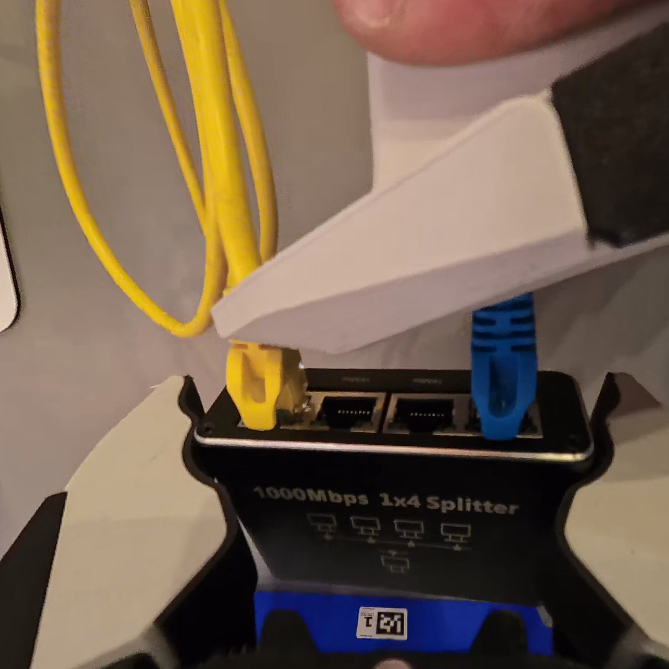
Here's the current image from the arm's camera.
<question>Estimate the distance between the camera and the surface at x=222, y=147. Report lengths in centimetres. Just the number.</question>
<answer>7.9</answer>
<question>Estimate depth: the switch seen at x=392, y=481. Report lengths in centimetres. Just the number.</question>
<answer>8.6</answer>
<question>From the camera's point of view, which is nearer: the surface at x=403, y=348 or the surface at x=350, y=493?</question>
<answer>surface at x=350, y=493</answer>
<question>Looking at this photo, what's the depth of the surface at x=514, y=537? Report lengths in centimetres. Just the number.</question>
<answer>8.4</answer>
